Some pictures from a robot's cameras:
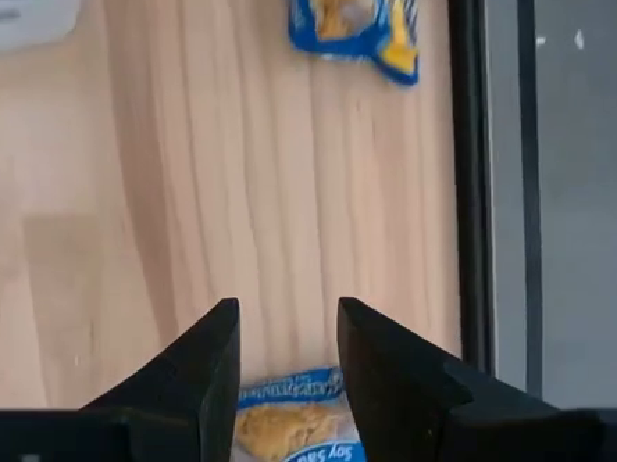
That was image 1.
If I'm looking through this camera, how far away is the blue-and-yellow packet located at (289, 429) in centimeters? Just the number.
30.3

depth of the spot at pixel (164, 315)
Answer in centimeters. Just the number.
31.0

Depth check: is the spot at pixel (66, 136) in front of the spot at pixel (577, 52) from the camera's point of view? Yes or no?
Yes.

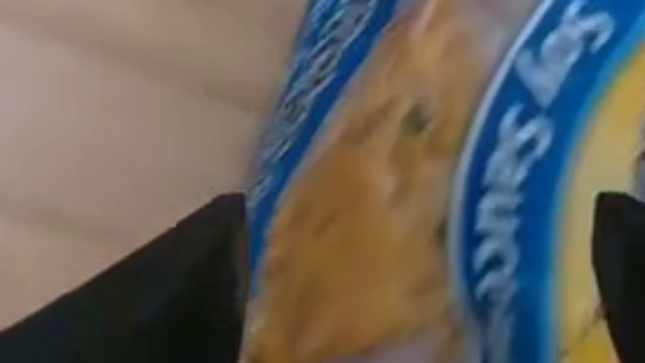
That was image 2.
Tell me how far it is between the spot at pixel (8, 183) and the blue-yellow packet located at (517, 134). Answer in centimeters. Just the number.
11.3

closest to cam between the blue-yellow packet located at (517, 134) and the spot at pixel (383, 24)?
blue-yellow packet located at (517, 134)

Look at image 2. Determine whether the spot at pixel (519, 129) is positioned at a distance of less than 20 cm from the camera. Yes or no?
Yes.

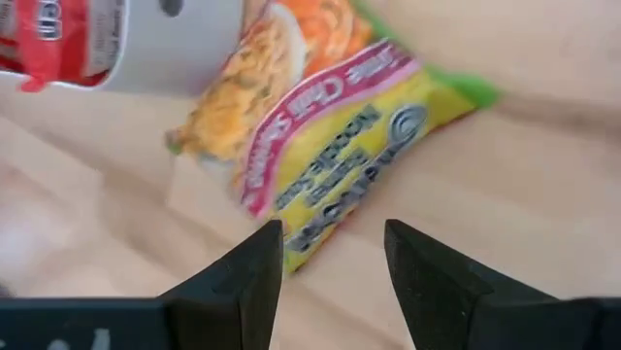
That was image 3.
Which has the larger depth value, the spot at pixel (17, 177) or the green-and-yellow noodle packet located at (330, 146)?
spot at pixel (17, 177)

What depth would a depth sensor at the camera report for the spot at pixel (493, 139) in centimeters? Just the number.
14.6

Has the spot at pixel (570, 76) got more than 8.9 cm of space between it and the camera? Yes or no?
Yes.

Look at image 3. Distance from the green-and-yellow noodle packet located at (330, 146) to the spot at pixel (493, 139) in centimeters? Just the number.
7.6

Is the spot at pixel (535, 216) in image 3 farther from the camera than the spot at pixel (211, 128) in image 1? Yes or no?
No.

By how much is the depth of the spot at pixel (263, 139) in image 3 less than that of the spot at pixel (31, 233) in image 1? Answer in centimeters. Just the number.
11.1

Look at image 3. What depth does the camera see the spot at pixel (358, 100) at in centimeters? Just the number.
14.4

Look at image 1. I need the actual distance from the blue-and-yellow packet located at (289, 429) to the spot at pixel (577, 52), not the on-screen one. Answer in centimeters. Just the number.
178.8

